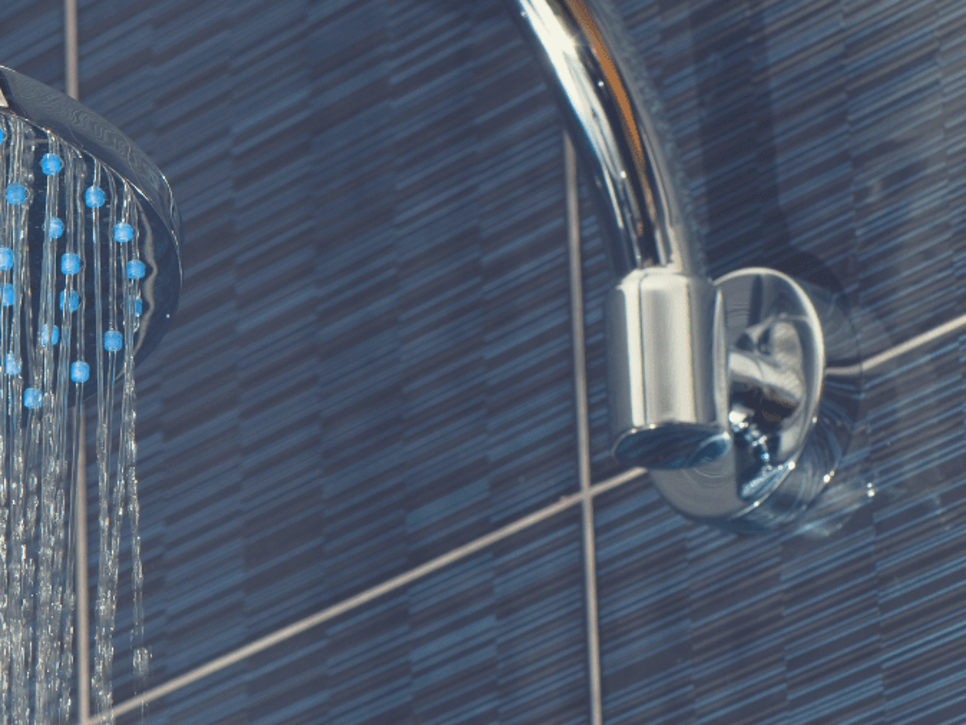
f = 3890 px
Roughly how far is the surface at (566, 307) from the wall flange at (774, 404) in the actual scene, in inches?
approx. 3.7 inches

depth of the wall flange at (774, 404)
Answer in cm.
approx. 95.4 centimetres

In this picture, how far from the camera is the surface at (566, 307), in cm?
approx. 103.5 centimetres

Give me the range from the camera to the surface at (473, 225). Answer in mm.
approx. 1062 millimetres

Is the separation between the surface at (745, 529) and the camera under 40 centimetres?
no

